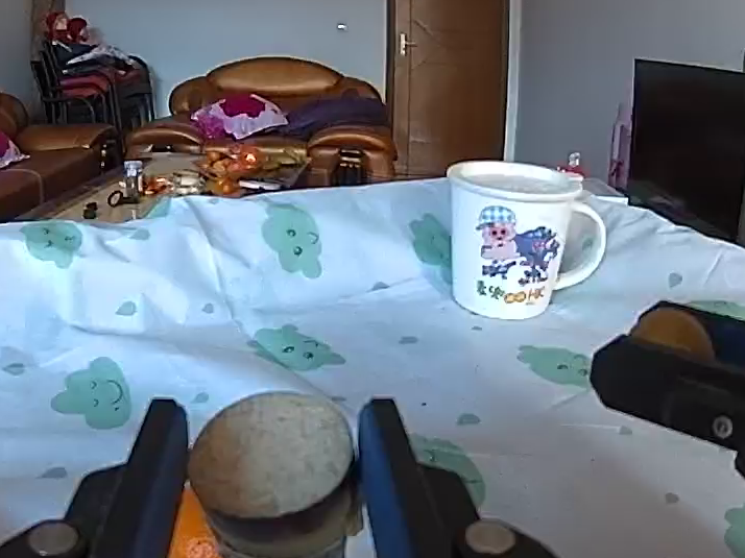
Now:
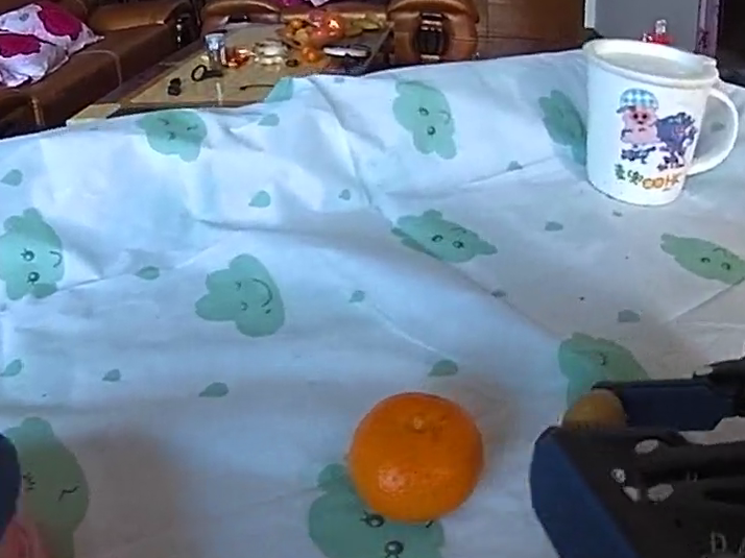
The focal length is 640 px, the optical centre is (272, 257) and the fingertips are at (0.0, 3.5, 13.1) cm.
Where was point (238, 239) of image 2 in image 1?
[100, 343]
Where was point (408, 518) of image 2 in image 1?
out of view
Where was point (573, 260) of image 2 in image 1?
[422, 370]
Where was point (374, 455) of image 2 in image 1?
[177, 529]
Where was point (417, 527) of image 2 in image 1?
out of view
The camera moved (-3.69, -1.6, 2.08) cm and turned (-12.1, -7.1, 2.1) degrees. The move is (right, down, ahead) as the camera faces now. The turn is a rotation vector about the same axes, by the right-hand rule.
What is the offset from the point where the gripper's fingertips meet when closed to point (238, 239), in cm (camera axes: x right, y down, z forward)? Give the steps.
Match in image 1: (100, 343)
Lens distortion: too large to triangulate
Depth by eye ≈ 37.0 cm
Right of the camera = (x - centre x) * depth / focal length = (238 - 272) * 37.0 / 640 = -2.0 cm
Down from the camera = (y - centre y) * depth / focal length = (239 - 257) * 37.0 / 640 = -1.0 cm
Offset = (right, down, depth) - fingertips = (-2.0, -1.0, 37.0) - (0.0, 3.5, 13.1) = (-2.0, -4.5, 23.9) cm
Between the fingers? no
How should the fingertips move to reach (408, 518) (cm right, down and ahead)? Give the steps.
Match in image 1: out of view, so can't triangulate
Depth by eye ≈ 19.4 cm
Right of the camera ≈ 4.5 cm
Down from the camera ≈ 8.6 cm
Offset = (right, down, depth) - fingertips = (4.5, 8.6, 19.4) - (0.0, 3.5, 13.1) = (4.5, 5.1, 6.3) cm
Between the fingers? no
